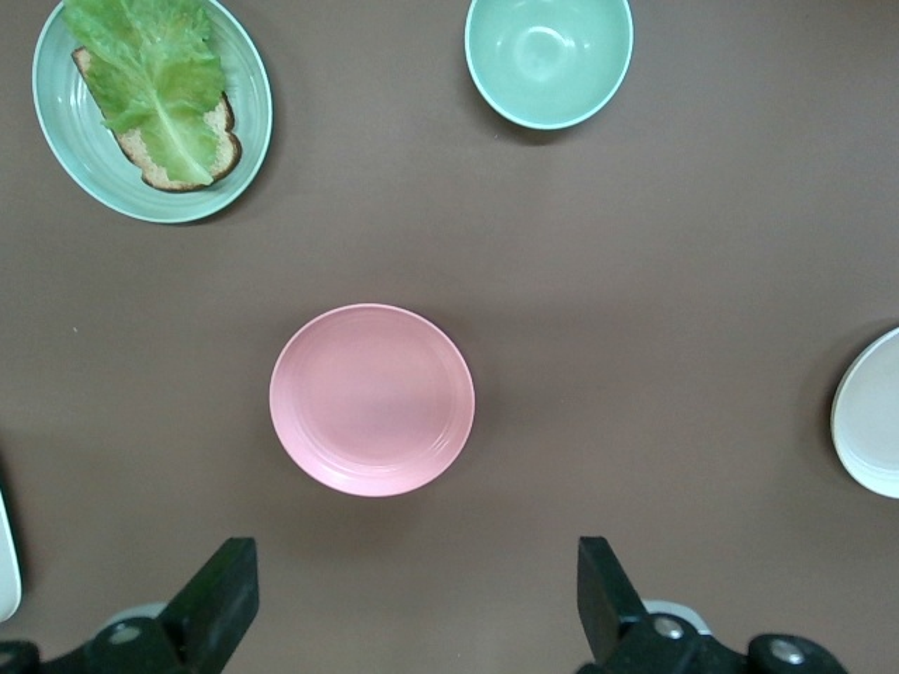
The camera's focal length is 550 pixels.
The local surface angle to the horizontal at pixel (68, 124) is 22 degrees.
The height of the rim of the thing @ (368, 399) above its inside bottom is 2.1 centimeters.
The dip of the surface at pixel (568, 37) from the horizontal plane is 17 degrees.
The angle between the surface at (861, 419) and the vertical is 78 degrees.
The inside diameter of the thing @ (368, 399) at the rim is 18.7 centimeters.
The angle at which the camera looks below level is 77 degrees.
